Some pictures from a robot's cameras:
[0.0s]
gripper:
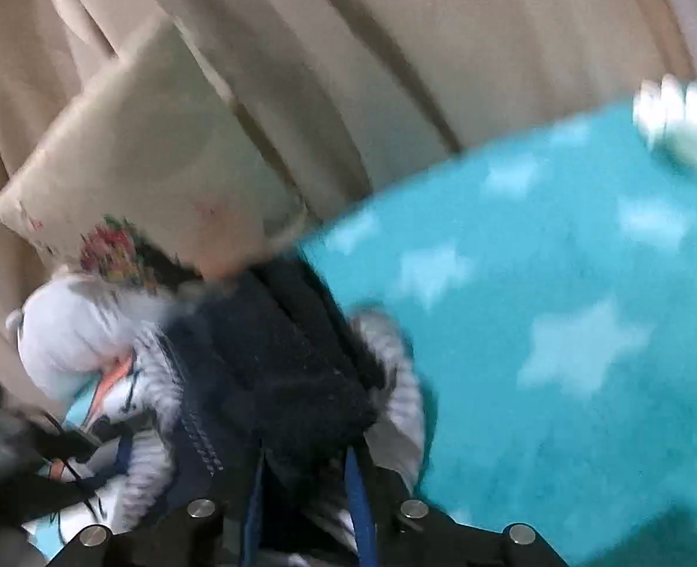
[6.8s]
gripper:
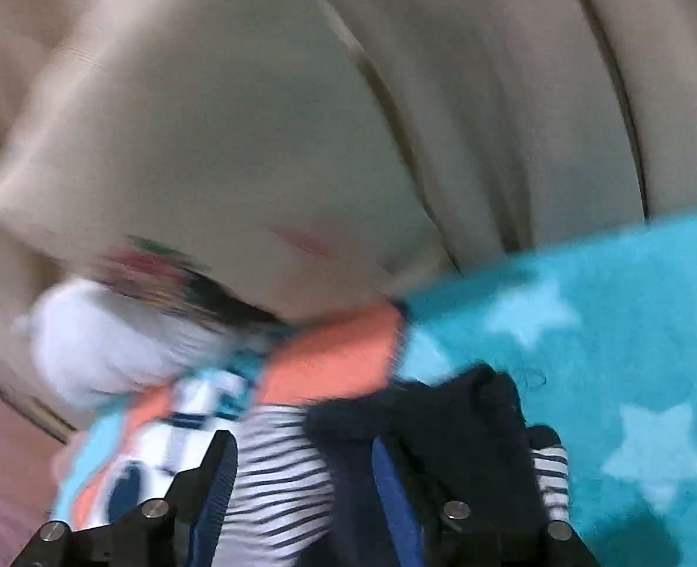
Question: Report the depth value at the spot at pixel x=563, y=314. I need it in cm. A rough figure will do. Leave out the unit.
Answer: 17

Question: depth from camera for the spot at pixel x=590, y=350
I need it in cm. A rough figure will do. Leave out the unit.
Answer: 15

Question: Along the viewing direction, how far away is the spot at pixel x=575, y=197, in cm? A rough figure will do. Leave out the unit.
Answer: 20

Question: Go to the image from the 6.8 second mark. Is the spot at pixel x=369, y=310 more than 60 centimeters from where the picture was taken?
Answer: No.

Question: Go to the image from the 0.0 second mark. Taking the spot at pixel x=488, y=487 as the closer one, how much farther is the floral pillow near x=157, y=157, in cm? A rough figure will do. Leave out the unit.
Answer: 16

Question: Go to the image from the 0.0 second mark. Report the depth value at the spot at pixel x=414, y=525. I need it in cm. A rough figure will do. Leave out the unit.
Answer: 7

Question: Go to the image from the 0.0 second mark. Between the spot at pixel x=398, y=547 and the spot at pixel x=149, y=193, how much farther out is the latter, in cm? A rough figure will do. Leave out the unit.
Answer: 23

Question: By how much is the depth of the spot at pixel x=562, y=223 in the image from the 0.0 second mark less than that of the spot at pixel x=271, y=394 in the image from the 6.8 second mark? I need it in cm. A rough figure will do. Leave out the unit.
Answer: 6

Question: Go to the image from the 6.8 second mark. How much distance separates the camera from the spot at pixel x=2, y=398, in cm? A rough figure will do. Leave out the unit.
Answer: 85

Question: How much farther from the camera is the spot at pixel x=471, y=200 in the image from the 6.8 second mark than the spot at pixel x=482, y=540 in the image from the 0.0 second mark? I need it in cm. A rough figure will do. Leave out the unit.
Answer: 17

